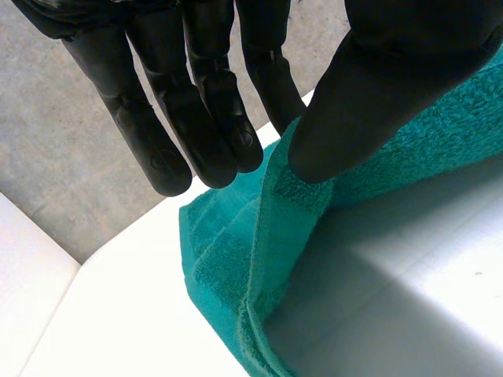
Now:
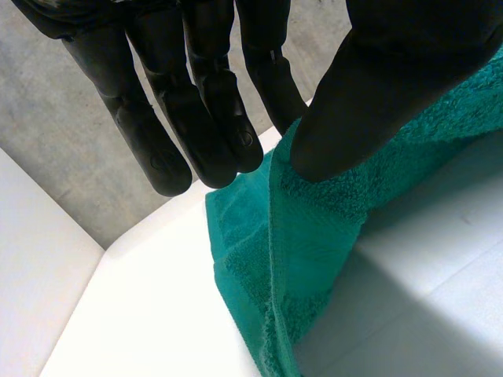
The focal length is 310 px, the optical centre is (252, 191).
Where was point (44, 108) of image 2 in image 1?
[16, 124]
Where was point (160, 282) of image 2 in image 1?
[133, 296]
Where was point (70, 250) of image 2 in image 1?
[44, 266]
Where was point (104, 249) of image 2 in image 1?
[80, 264]
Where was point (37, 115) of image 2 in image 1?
[8, 131]
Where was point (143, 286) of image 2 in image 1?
[116, 301]
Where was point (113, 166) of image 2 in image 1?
[88, 180]
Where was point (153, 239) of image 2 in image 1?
[128, 252]
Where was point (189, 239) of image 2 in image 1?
[162, 253]
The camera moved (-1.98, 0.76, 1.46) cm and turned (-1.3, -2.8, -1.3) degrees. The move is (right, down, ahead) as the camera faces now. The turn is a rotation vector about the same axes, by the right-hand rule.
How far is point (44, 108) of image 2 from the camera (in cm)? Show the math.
Same point in image 1: (16, 124)
Lens distortion: small
Without the rotation = (16, 124) rotated by (1.3, 2.8, 1.3) degrees = (40, 114)
Parallax in y = 114 - 108 = 6 px, too small to triangulate
Estimated depth ≈ 57.1 cm
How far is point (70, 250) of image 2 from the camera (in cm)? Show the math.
Same point in image 1: (44, 266)
Lens distortion: small
Without the rotation = (44, 266) rotated by (1.3, 2.8, 1.3) degrees = (65, 252)
Parallax in x = 65 - 70 = -5 px, too small to triangulate
Estimated depth ≈ 55.4 cm
